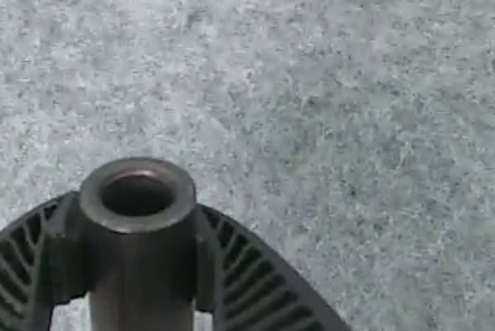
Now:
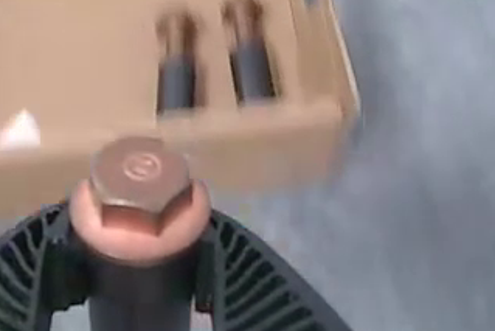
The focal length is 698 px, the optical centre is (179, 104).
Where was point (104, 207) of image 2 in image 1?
moved
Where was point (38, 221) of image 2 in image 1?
on the gripper
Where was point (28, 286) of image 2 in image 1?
on the gripper
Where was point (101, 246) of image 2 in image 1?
moved
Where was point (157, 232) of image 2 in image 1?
moved
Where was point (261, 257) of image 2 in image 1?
on the gripper
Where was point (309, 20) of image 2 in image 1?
out of view
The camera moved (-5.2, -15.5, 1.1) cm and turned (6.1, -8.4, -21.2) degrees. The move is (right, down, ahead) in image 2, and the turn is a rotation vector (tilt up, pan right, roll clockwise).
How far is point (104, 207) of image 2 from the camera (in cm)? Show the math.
In image 1: it moved, so can't triangulate
Estimated depth ≈ 11.2 cm
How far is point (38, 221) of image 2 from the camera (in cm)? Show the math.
In image 1: it moves with the camera, so can't triangulate
Estimated depth ≈ 12.3 cm
